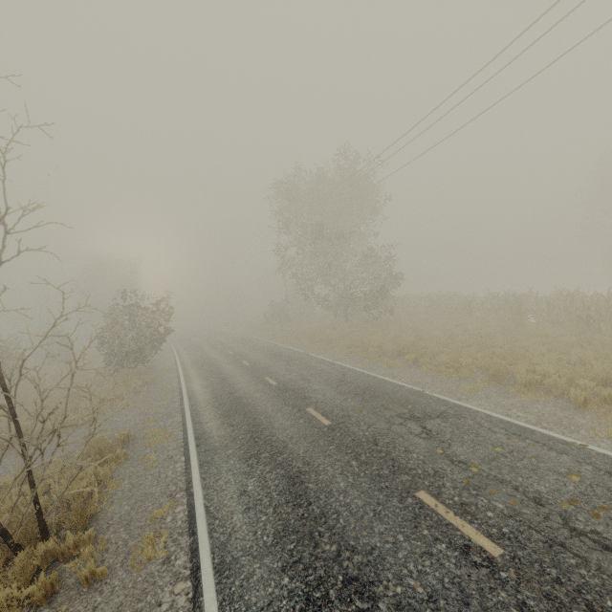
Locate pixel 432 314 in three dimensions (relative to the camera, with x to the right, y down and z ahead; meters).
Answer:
(9.97, 0.64, 24.08)

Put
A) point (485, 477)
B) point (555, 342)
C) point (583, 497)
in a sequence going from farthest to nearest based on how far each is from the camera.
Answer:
point (555, 342)
point (485, 477)
point (583, 497)

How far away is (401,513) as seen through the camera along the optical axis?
16.6 feet

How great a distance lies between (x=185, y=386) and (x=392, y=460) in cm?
1241

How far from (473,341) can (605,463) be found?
9.69 m

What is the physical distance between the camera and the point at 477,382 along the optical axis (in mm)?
10570

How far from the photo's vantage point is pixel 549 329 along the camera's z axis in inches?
551

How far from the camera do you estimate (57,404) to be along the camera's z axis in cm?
584

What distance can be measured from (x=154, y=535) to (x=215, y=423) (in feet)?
14.9

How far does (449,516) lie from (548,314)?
16.0 meters

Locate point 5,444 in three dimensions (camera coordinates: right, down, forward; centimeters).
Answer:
(-1232, 566, 1253)

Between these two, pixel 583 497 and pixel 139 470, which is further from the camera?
pixel 139 470

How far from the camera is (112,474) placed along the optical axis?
8.52 metres

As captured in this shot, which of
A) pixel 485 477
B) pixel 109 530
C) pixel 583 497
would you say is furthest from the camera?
pixel 109 530

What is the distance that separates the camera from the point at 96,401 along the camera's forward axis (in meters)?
15.3

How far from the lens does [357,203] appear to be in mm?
24188

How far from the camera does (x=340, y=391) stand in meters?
11.1

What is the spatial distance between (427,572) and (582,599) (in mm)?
1623

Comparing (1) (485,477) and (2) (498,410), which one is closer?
(1) (485,477)

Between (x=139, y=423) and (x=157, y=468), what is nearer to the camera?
(x=157, y=468)

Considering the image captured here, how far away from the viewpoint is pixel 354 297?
80.9ft

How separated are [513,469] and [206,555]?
18.4ft
